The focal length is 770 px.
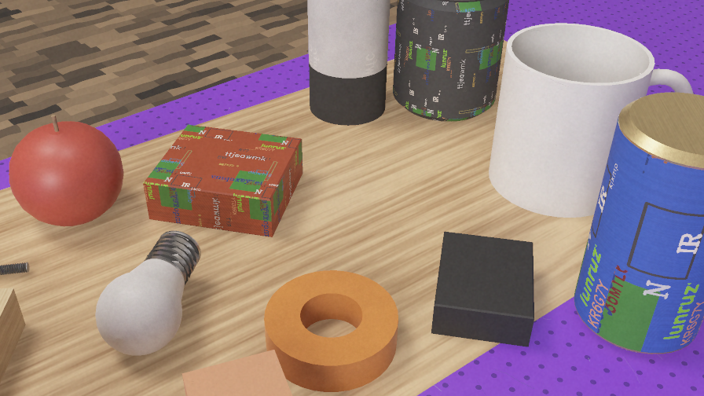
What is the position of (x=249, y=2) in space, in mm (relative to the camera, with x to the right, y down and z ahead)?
(-367, -698, 2738)

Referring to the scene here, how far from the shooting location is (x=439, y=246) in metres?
0.468

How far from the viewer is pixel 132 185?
515mm

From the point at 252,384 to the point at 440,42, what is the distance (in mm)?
311

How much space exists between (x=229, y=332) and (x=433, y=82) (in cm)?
25.7

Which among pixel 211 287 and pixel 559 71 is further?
pixel 559 71

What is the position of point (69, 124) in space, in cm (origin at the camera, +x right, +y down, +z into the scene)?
(-17.1, -4.4, 46.2)

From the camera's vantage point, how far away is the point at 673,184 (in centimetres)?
33.6

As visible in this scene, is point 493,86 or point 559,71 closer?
point 559,71

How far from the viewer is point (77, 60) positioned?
92.07 inches

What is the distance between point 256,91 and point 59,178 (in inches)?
8.70

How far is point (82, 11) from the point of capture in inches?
104.40

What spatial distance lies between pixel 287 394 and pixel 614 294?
0.174m

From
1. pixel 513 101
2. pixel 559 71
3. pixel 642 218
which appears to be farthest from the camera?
pixel 559 71

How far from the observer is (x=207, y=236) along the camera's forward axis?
1.550 feet

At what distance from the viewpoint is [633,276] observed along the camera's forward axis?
371 millimetres

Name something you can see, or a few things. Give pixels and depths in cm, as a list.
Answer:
- box [485, 289]: 40.4 cm
- bulb [148, 298]: 37.1 cm
- mug [565, 115]: 45.2 cm

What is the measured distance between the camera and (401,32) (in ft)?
1.868
